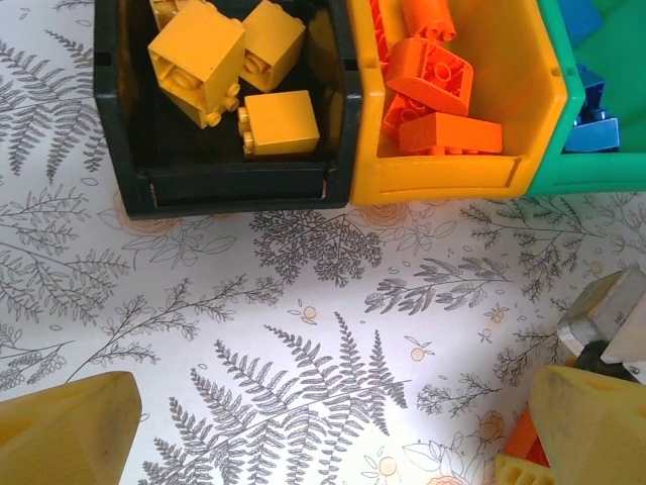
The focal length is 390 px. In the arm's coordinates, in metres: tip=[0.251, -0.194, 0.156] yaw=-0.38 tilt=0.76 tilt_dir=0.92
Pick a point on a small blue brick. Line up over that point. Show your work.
Small blue brick: at (593, 136)
Where the gripper would land: (273, 368)
Error right in the picture ≈ 0.203 m
Error up in the picture ≈ 0.142 m
Picture right, in the arm's axes = (cos(yaw), sin(yaw)) = (cos(-0.38), sin(-0.38)) = (0.929, -0.371)
Picture up, in the arm's axes = (-sin(yaw), cos(yaw)) = (0.371, 0.929)
Move = error right · picture right + error up · picture up = 0.203 · (0.929, -0.371) + 0.142 · (0.371, 0.929) = (0.241, 0.057) m
Goal = tip + move = (0.251, -0.194) + (0.241, 0.057) = (0.492, -0.137) m
Distance to move = √(0.241² + 0.057²) = 0.248 m
Lined up before the move (within 0.02 m)? 0.248 ≥ 0.02, so no
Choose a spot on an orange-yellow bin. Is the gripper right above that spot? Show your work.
Orange-yellow bin: at (519, 86)
Where the gripper would land: (273, 368)
Error right in the picture ≈ 0.141 m
Error up in the picture ≈ 0.164 m
Picture right, in the arm's axes = (cos(yaw), sin(yaw)) = (cos(-0.38), sin(-0.38)) = (0.929, -0.371)
Picture up, in the arm's axes = (-sin(yaw), cos(yaw)) = (0.371, 0.929)
Move = error right · picture right + error up · picture up = 0.141 · (0.929, -0.371) + 0.164 · (0.371, 0.929) = (0.192, 0.100) m
Goal = tip + move = (0.251, -0.194) + (0.192, 0.100) = (0.443, -0.094) m
Distance to move = √(0.192² + 0.100²) = 0.216 m
Lined up (within 0.02 m)? 0.216 ≥ 0.02, so no
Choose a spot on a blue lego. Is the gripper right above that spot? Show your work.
Blue lego: at (581, 17)
Where the gripper would land: (273, 368)
Error right in the picture ≈ 0.229 m
Error up in the picture ≈ 0.255 m
Picture right, in the arm's axes = (cos(yaw), sin(yaw)) = (cos(-0.38), sin(-0.38)) = (0.929, -0.371)
Picture up, in the arm's axes = (-sin(yaw), cos(yaw)) = (0.371, 0.929)
Move = error right · picture right + error up · picture up = 0.229 · (0.929, -0.371) + 0.255 · (0.371, 0.929) = (0.307, 0.152) m
Goal = tip + move = (0.251, -0.194) + (0.307, 0.152) = (0.558, -0.042) m
Distance to move = √(0.307² + 0.152²) = 0.343 m
Lined up (within 0.02 m)? 0.343 ≥ 0.02, so no
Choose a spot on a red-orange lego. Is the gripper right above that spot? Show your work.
Red-orange lego: at (427, 73)
Where the gripper would land: (273, 368)
Error right in the picture ≈ 0.093 m
Error up in the picture ≈ 0.183 m
Picture right, in the arm's axes = (cos(yaw), sin(yaw)) = (cos(-0.38), sin(-0.38)) = (0.929, -0.371)
Picture up, in the arm's axes = (-sin(yaw), cos(yaw)) = (0.371, 0.929)
Move = error right · picture right + error up · picture up = 0.093 · (0.929, -0.371) + 0.183 · (0.371, 0.929) = (0.154, 0.136) m
Goal = tip + move = (0.251, -0.194) + (0.154, 0.136) = (0.405, -0.058) m
Distance to move = √(0.154² + 0.136²) = 0.205 m
Lined up (within 0.02 m)? 0.205 ≥ 0.02, so no
